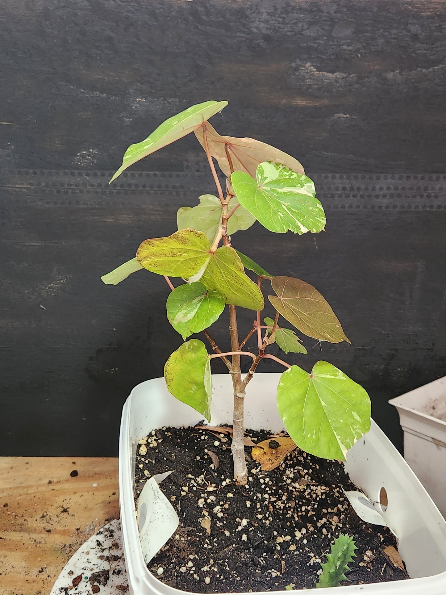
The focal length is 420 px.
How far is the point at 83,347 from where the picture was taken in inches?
39.6

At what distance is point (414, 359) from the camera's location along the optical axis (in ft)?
3.41

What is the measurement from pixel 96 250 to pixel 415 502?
758mm

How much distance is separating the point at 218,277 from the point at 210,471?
0.38m

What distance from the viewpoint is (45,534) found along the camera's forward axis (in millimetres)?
788

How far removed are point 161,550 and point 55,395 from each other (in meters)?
0.59

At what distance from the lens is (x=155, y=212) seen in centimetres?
91

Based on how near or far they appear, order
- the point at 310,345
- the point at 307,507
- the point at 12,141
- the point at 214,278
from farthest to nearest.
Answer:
the point at 310,345
the point at 12,141
the point at 307,507
the point at 214,278

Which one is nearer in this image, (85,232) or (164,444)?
(164,444)

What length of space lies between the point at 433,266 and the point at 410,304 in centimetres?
10

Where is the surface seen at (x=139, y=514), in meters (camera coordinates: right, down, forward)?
(-0.12, 0.30, 0.58)

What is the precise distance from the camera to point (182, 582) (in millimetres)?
518

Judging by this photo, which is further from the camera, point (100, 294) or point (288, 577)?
point (100, 294)

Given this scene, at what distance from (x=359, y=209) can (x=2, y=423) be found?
1.00m

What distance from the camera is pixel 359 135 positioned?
34.6 inches

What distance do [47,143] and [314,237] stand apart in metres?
0.60

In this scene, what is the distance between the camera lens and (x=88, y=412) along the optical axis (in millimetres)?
1054

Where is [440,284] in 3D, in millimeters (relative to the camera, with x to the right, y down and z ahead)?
(510, -31, 982)

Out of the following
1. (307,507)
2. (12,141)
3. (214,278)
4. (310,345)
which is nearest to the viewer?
(214,278)

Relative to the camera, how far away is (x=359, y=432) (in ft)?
1.64

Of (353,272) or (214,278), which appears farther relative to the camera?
(353,272)

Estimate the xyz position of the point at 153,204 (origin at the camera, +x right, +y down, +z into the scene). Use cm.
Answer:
(-15, -20, 90)

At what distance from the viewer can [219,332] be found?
101 centimetres
